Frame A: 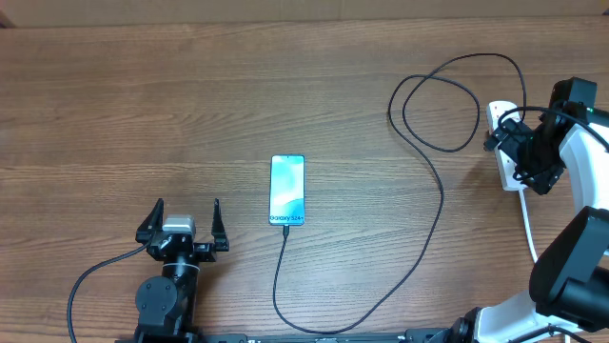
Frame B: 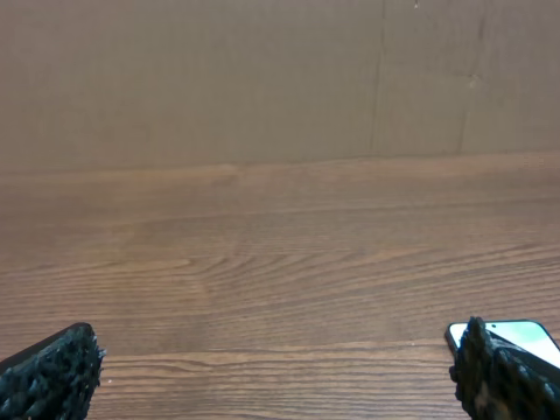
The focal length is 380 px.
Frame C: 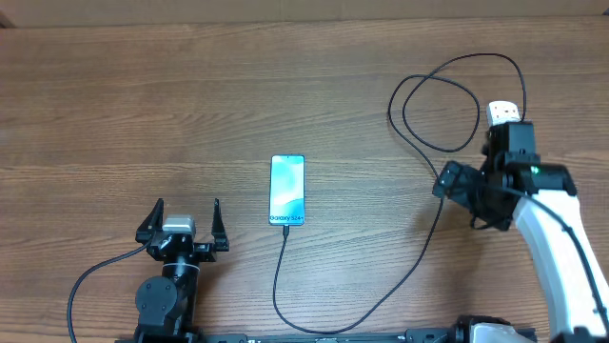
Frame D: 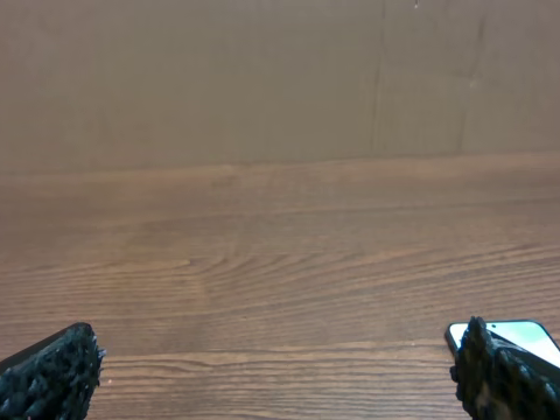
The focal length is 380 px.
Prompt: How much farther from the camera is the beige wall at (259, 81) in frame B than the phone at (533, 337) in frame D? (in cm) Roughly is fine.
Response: 28 cm

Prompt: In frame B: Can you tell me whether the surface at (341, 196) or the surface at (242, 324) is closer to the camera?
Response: the surface at (242, 324)

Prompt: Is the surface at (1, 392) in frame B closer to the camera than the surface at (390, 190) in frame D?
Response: yes

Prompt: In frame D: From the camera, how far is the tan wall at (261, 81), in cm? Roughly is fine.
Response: approximately 56 cm

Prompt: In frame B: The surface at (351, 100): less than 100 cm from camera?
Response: yes

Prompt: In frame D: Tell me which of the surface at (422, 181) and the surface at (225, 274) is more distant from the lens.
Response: the surface at (422, 181)

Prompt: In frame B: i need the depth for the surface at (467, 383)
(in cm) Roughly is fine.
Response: approximately 9 cm

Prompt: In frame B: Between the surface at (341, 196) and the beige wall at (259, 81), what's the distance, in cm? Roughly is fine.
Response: approximately 21 cm

